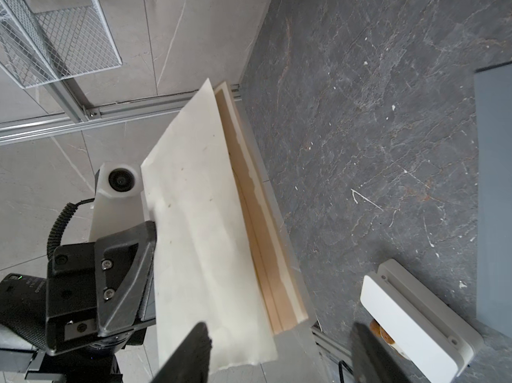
so is the pale sheet at (204, 272) left of the tool tip or what
Yes or no?
Yes

Along the tool's pointing axis, how far past the tip is the pale sheet at (204, 272)?
0.042 m

